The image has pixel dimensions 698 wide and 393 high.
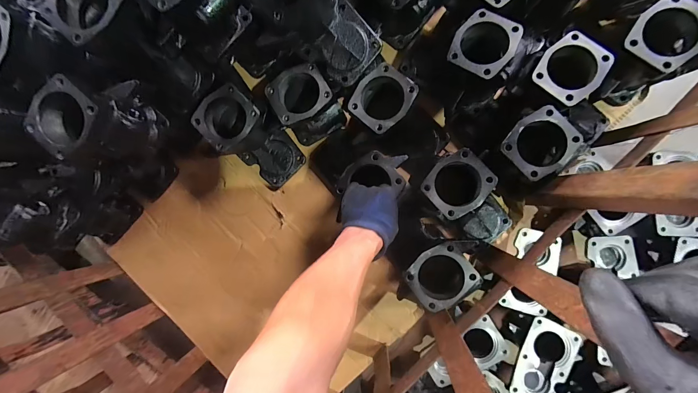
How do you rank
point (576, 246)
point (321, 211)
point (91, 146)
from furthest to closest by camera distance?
point (576, 246) > point (321, 211) > point (91, 146)

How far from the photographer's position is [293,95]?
23.63 inches

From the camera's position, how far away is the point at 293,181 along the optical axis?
64.9 centimetres

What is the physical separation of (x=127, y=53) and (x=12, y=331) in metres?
0.83

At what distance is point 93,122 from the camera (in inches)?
16.61

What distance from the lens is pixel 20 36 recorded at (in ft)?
1.44

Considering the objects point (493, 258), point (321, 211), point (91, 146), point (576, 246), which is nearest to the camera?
point (91, 146)

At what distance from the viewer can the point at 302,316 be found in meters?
0.26

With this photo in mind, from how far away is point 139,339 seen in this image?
0.78 m

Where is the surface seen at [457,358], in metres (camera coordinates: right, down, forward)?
(0.144, 0.214, 0.409)

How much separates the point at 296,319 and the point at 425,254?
29.2 cm

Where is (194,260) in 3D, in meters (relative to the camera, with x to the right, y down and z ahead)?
(-0.335, 0.138, 0.667)

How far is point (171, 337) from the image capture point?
79.4 cm

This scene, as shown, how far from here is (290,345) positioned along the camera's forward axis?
0.781 ft

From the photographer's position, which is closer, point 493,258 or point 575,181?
point 575,181

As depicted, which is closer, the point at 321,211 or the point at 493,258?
the point at 493,258

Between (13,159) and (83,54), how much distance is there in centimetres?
20.1

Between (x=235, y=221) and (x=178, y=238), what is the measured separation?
0.447 ft

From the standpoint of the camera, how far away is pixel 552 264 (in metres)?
0.70

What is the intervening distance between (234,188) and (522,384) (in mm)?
773

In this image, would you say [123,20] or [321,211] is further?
[321,211]

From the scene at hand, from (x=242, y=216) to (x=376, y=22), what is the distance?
0.47 meters

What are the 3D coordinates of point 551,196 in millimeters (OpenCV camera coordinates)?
(315, 0, 481)
